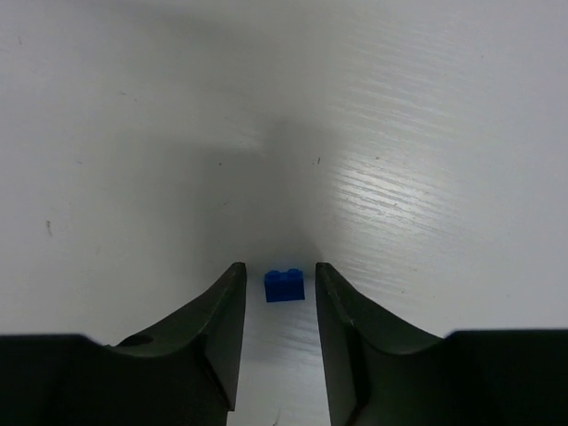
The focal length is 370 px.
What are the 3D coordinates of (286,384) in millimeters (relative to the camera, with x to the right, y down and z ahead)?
(1, 78, 163)

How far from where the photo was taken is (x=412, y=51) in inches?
5.21

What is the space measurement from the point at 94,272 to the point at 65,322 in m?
0.028

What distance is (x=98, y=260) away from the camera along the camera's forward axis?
15.0cm

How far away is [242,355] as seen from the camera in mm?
160

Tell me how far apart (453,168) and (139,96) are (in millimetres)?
123

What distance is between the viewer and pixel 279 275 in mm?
149

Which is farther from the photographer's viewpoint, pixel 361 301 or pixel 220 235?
pixel 220 235

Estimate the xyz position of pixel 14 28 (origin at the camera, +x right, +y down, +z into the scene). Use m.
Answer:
(-0.096, -0.066, 0.130)

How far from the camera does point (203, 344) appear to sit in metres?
0.071

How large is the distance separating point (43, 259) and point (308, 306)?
0.112m

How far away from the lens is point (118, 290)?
0.153 meters

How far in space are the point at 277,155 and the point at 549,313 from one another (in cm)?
13.7

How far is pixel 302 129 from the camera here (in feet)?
0.454

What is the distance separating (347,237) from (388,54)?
0.071 meters

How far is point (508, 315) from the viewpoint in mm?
156

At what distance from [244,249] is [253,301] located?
0.023 meters

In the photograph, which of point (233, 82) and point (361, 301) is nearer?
point (361, 301)

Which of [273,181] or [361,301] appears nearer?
[361,301]

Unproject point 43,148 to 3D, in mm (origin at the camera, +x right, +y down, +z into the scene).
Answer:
(-93, -25, 139)

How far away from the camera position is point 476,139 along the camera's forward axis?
14.0cm
